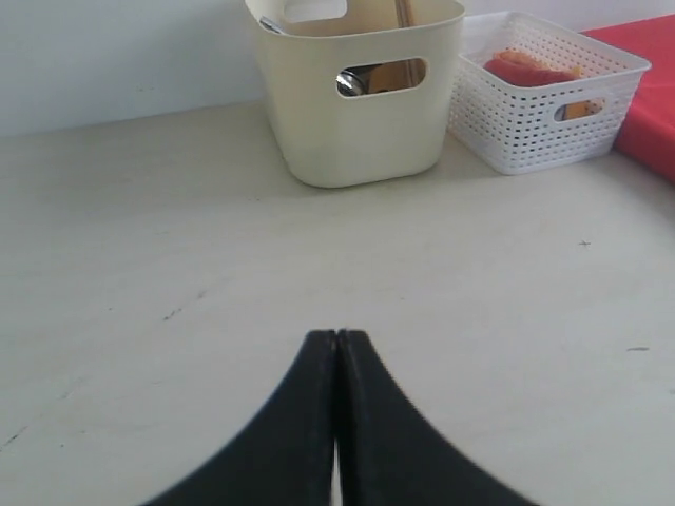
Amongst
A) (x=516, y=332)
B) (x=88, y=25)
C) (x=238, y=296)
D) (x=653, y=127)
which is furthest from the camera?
(x=88, y=25)

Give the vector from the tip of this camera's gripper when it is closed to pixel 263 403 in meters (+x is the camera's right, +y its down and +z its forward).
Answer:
(-0.044, 0.069, 0.184)

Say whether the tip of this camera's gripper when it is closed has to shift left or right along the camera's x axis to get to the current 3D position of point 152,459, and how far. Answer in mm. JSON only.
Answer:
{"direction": "left", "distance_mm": 99}

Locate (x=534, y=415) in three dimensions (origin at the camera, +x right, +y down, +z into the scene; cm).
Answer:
(11.0, 10.3, 28.9)

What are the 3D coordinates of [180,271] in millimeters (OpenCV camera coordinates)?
(-120, 32, 403)

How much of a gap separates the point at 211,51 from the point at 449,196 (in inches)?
13.55

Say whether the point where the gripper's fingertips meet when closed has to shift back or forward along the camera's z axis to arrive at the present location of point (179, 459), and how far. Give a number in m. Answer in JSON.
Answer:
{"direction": "forward", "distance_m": 0.160}

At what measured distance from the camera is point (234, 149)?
0.56 metres

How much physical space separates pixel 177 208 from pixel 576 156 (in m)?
0.38

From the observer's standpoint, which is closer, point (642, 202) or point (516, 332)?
point (516, 332)

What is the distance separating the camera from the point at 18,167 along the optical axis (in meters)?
0.55

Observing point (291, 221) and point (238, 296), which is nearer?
point (238, 296)

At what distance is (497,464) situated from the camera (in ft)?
0.88

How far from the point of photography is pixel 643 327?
1.104 ft

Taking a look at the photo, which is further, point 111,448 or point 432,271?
point 432,271

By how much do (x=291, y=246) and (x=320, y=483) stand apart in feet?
1.18

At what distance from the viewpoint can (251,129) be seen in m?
0.60

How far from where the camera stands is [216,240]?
1.416 feet

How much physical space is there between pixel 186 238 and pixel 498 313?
0.26 m

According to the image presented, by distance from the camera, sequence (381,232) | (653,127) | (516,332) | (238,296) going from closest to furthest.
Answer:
(516,332) → (238,296) → (381,232) → (653,127)

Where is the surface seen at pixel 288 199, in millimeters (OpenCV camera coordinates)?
(-43, -27, 476)

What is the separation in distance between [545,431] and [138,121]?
21.57 inches

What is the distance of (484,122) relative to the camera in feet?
1.64

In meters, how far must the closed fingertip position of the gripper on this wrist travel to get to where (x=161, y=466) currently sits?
0.20

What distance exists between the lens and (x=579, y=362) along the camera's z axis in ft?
1.04

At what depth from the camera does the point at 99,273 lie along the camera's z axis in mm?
405

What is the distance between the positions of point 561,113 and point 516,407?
0.29 meters
